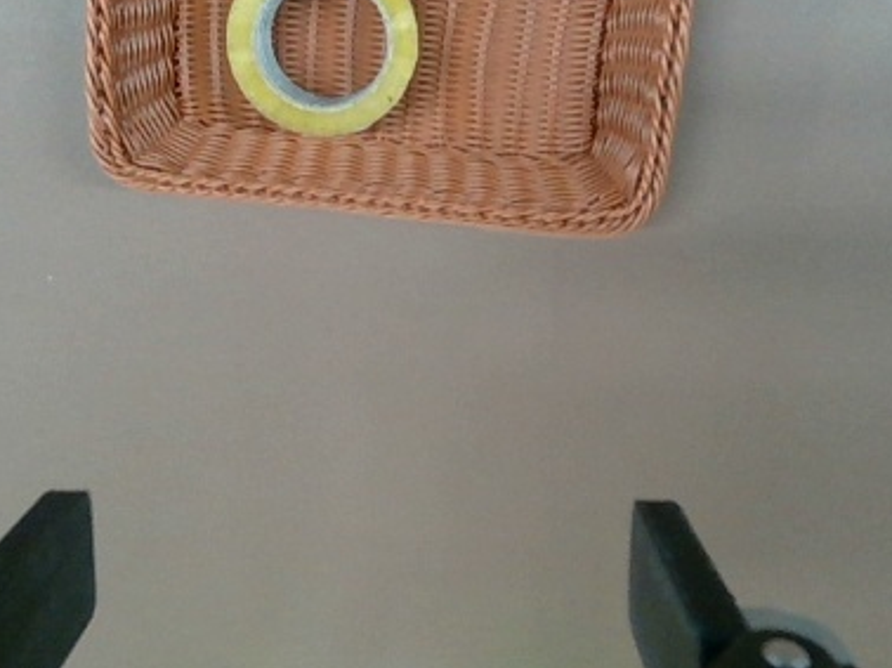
To aim the arm at the tape at <307, 112>, jog it 5.9 cm left and 8.3 cm up.
